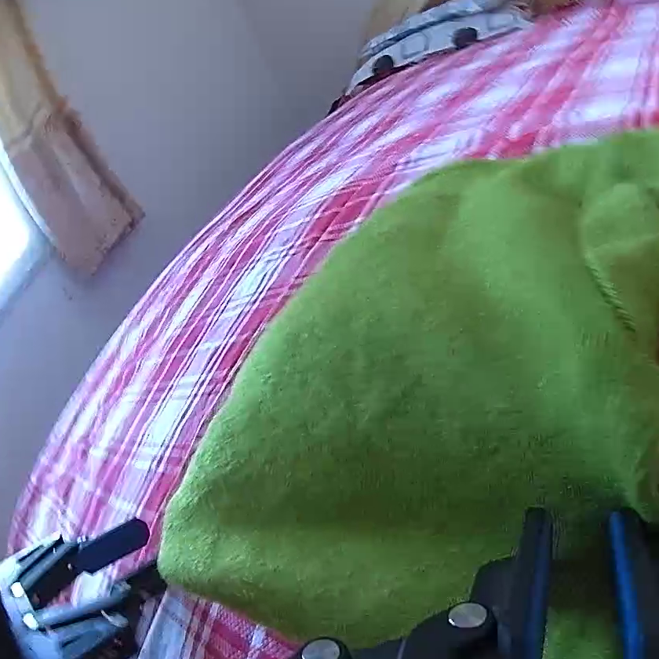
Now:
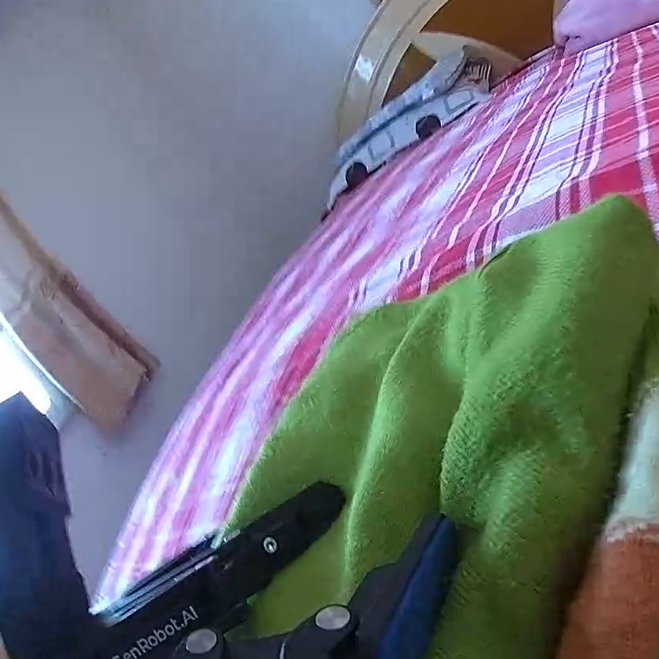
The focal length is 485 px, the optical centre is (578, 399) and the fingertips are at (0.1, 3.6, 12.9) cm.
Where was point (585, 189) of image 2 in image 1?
[647, 119]
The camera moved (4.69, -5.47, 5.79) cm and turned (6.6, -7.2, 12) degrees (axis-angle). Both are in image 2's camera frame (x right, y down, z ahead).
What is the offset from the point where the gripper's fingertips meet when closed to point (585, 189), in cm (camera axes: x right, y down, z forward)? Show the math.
Same point in image 1: (647, 119)
Lens distortion: large, but it has little effect on this depth
Corrected for the turn = (647, 119) rotated by (-6.6, 7.2, -12) degrees = (652, 171)
Shift in x = 652 - 585 = 67 px
Pixels from centre = 652 - 578 = 74 px
Depth = (focal length * move right - pixels from centre * move ahead) / shift = (485 * 4.69 - 74 * 5.79) / 67 = (2274.65 - 428.46) / 67 = 1846.19 / 67 = 27.6 cm
Right of the camera ~ 0.4 cm
Down from the camera ~ -12.8 cm
From the fingertips = (right, down, depth) - fingertips = (0.4, -12.8, 27.6) - (0.1, 3.6, 12.9) = (0.3, -16.4, 14.7) cm
If I closed now, would that point be between the fingertips? no
